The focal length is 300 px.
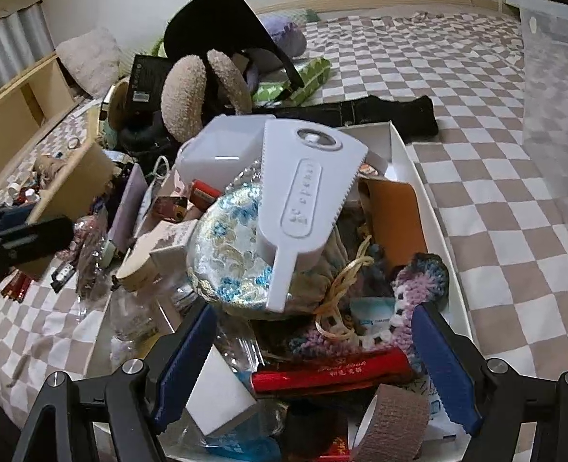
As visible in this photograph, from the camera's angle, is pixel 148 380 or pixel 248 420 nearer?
pixel 148 380

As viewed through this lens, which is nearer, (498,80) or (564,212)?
(564,212)

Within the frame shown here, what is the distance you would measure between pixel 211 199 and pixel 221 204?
0.185 feet

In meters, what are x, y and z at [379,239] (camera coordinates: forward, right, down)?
(0.210, 0.070, 0.007)

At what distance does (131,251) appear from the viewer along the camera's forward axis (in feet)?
0.844

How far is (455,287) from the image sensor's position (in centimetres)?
15.5

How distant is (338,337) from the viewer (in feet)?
0.470

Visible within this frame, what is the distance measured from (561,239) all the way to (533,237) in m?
0.034

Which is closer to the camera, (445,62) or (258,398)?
(258,398)

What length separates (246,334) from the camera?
0.163 metres

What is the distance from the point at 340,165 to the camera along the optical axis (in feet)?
0.649

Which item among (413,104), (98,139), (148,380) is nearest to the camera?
(148,380)

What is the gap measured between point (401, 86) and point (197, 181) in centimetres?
40.4

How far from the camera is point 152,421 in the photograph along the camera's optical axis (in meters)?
0.059

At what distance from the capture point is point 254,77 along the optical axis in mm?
467

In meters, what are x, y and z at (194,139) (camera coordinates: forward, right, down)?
(0.259, -0.084, -0.084)

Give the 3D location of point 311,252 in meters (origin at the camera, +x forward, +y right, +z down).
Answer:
(0.136, 0.013, 0.010)

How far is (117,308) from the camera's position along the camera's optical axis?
200 mm

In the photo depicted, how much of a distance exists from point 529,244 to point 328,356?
0.208 m

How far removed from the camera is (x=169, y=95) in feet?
1.295

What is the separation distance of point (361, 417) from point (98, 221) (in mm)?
375

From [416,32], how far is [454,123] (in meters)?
0.565

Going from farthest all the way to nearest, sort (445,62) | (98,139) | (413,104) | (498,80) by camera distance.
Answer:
1. (98,139)
2. (445,62)
3. (498,80)
4. (413,104)
